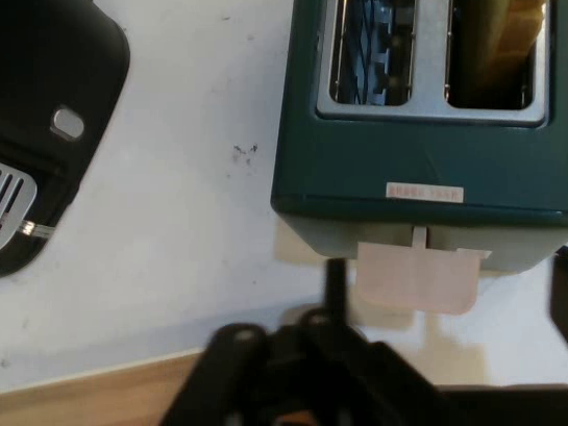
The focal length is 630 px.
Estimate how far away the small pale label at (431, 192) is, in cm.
24.9
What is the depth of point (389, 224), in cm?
26.1
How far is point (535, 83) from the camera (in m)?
0.260
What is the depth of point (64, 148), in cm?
42.1
